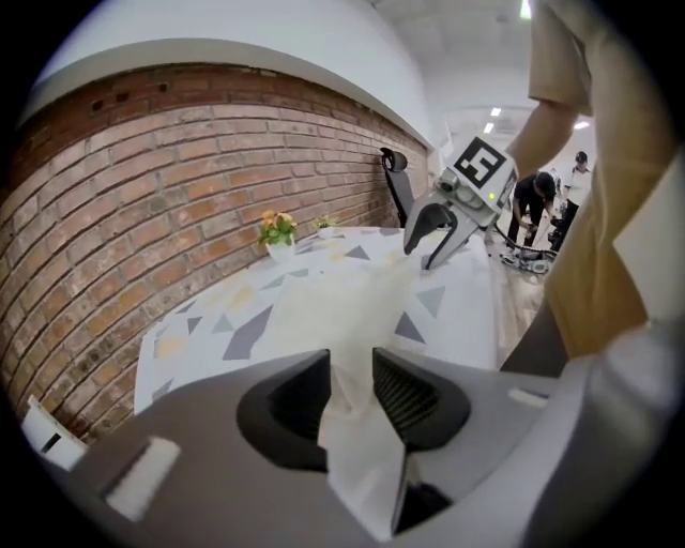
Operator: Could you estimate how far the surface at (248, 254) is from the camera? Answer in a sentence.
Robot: Relative to the camera, the surface at (248, 254) sits at a depth of 473 mm.
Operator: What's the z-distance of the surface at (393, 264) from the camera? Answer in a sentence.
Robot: Looking through the camera, the surface at (393, 264) is about 336 mm away.
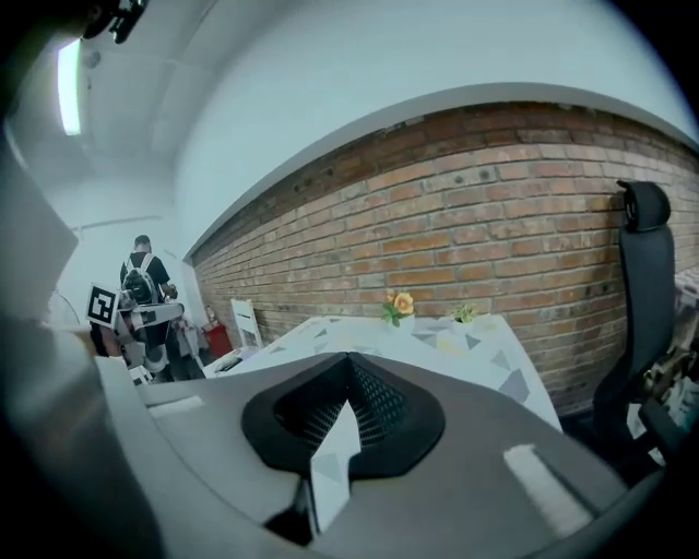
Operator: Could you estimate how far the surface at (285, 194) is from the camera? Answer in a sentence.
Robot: Relative to the camera, the surface at (285, 194) sits at a depth of 739 mm.
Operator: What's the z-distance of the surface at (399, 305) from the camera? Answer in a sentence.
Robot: Looking through the camera, the surface at (399, 305) is about 439 mm away.
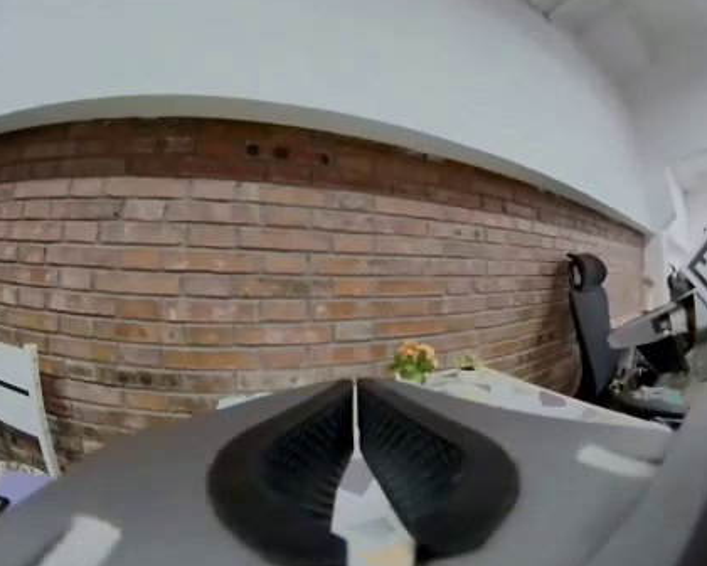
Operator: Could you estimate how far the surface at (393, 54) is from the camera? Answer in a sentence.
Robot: Relative to the camera, the surface at (393, 54) sits at a depth of 537 mm.
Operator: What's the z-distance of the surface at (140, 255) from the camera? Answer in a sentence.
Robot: Looking through the camera, the surface at (140, 255) is about 490 mm away.
